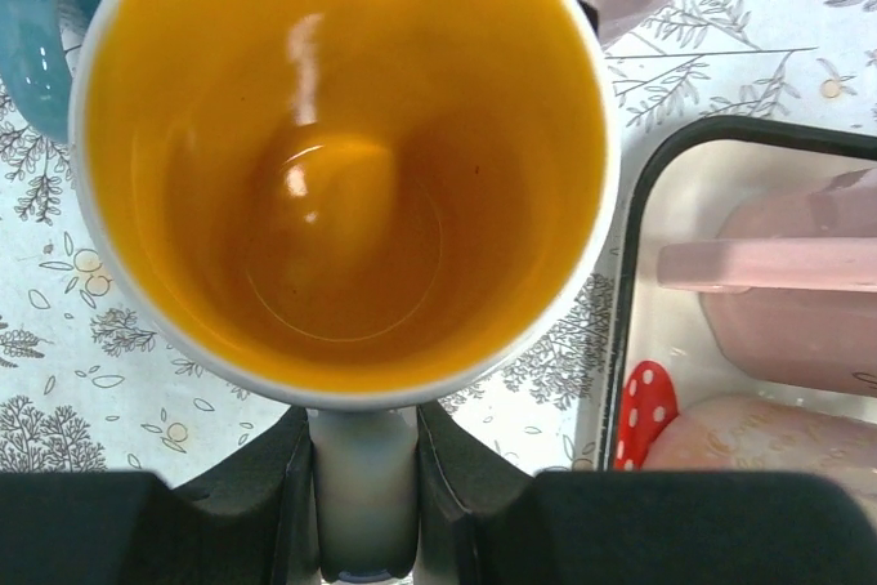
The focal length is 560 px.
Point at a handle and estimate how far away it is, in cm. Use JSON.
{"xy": [726, 264], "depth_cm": 17.1}
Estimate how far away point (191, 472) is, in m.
0.21
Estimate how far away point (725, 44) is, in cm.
23.0
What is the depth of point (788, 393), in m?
0.23
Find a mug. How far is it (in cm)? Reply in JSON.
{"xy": [354, 269], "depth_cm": 16.0}
